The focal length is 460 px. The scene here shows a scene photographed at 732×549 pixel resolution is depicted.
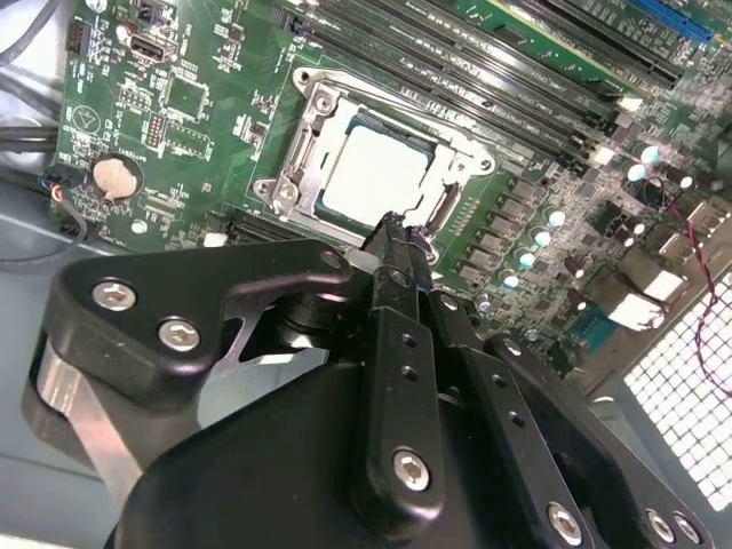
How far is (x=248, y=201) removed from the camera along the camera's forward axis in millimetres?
228

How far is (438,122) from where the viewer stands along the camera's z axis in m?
0.208

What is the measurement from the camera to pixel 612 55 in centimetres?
19.1

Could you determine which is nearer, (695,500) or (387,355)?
(387,355)

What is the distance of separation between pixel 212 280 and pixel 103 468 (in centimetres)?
3.4

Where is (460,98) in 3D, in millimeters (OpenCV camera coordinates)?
(43, -77, 201)

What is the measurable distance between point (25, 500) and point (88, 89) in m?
0.165

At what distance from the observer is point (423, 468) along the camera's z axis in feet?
0.209

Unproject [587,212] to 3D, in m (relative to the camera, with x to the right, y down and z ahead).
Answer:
(0.115, -0.031, 0.232)

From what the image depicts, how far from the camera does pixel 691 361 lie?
210mm

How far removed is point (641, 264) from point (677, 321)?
3.3 cm

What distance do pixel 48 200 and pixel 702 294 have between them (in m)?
0.335

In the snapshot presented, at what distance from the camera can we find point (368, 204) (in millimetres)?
220

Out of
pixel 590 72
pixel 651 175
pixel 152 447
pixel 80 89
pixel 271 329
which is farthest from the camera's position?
pixel 651 175

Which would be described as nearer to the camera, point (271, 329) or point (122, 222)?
point (271, 329)

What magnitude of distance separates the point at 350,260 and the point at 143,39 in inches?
5.20

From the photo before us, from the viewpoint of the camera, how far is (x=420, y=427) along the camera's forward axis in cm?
7.0

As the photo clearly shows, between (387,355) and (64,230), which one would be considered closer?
(387,355)

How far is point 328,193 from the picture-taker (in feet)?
0.713

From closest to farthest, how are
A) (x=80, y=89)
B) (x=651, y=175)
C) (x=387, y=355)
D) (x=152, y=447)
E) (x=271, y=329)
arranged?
(x=152, y=447)
(x=387, y=355)
(x=271, y=329)
(x=80, y=89)
(x=651, y=175)

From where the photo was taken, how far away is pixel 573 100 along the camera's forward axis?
201 millimetres

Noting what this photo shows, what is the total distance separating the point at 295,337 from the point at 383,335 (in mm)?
27

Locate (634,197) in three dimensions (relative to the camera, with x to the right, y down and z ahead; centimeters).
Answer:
(13.7, -3.8, 22.8)
